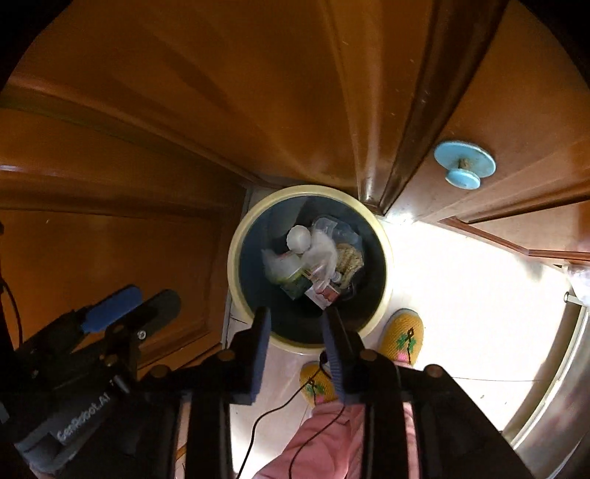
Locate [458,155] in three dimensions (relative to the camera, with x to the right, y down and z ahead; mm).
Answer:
(80, -48, 82)

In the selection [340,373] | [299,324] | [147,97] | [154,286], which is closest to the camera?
[340,373]

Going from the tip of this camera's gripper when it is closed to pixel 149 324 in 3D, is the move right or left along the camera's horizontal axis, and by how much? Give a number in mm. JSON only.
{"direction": "left", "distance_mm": 83}

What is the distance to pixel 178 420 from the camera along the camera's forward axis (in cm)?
5.8

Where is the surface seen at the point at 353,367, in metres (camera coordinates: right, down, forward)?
(0.021, 0.041, 0.072)

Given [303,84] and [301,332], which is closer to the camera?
[303,84]

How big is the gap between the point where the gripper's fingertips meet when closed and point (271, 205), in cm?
22.9

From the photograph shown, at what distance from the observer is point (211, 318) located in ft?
1.67

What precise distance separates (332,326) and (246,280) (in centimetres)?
29.1

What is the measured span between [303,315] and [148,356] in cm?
30.9

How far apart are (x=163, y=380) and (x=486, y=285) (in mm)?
631

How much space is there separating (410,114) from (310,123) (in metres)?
0.07

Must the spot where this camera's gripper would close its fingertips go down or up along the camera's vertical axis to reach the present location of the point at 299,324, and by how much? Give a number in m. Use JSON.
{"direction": "down", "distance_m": 0.092}

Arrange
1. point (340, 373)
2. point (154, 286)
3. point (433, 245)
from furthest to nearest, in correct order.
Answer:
point (433, 245), point (154, 286), point (340, 373)

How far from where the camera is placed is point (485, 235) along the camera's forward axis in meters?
0.33

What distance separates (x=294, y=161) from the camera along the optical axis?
236 mm

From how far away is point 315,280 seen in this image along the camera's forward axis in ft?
1.51

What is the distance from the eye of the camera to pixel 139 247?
0.925ft

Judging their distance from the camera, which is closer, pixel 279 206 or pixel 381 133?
pixel 381 133

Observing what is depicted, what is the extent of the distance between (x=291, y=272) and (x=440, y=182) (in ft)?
1.16

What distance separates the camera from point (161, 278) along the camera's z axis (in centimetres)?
33.8

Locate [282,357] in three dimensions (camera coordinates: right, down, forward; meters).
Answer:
(-0.034, 0.282, 0.564)

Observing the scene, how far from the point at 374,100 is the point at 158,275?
1.244ft

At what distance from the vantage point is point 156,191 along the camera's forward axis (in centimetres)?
28.7

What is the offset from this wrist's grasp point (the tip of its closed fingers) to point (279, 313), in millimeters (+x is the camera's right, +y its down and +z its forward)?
(-30, 74, 276)

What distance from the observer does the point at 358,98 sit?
0.09 m
